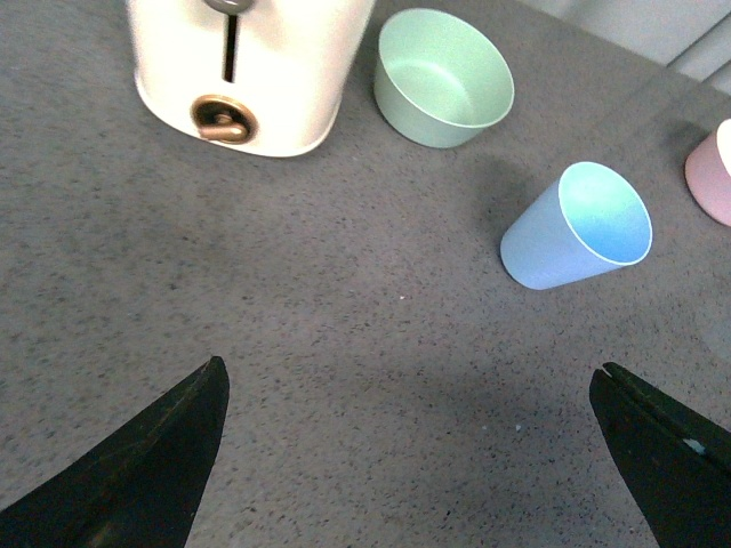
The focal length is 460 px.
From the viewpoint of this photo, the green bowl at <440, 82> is 41.8 cm away.
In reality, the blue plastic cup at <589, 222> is 6.7 cm wide.
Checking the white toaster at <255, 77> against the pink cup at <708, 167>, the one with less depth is the white toaster.
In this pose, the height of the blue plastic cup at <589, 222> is 8.2 cm.
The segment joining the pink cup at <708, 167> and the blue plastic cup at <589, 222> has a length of 22.9 cm.
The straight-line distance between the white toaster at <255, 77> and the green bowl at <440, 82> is 23.0 cm.
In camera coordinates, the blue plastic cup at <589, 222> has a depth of 34.5 cm.
